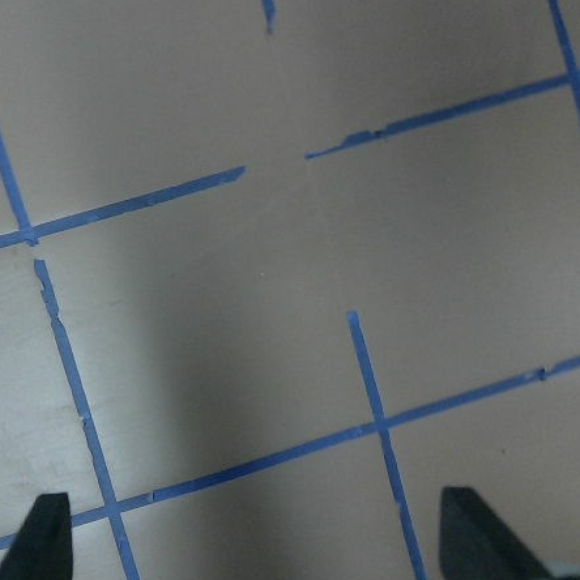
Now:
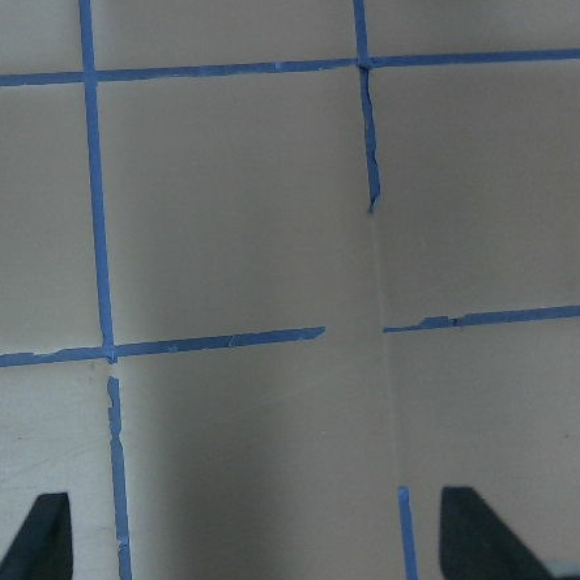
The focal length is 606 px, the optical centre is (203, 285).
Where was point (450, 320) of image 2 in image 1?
[372, 134]
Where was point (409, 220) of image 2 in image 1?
[314, 34]
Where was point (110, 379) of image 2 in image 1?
[35, 262]
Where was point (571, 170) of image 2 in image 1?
out of view
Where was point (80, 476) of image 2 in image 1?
[28, 362]
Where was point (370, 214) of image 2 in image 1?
[269, 35]
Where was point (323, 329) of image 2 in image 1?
[243, 169]
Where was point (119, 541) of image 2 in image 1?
[81, 417]
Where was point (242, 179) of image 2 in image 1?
[128, 24]
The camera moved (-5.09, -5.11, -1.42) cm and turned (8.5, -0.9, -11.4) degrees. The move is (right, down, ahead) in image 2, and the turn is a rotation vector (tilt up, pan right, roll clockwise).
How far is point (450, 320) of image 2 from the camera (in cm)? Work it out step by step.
Match in image 1: (372, 134)
Lens distortion: small
With the camera's turn undone = (372, 134) rotated by (-8.5, 0.9, 11.4) degrees = (396, 262)
Shift in y = 262 - 320 = -58 px
Pixels from centre = 262 - 285 = -23 px
Depth = (focal length · move down - pixels from centre · move ahead) / shift = (606 · (-5.11) - (-23) · (-1.42)) / (-58) = (-3096.66 - 32.66) / (-58) = -3129.32 / (-58) = 54.0 cm
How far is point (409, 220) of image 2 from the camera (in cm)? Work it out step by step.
Match in image 1: (314, 34)
Lens distortion: small
With the camera's turn undone = (314, 34) rotated by (-8.5, 0.9, 11.4) degrees = (355, 159)
Shift in y = 159 - 220 = -61 px
Pixels from centre = 159 - 285 = -126 px
Depth = (focal length · move down - pixels from centre · move ahead) / shift = (606 · (-5.11) - (-126) · (-1.42)) / (-61) = (-3096.66 - 178.92) / (-61) = -3275.58 / (-61) = 53.7 cm
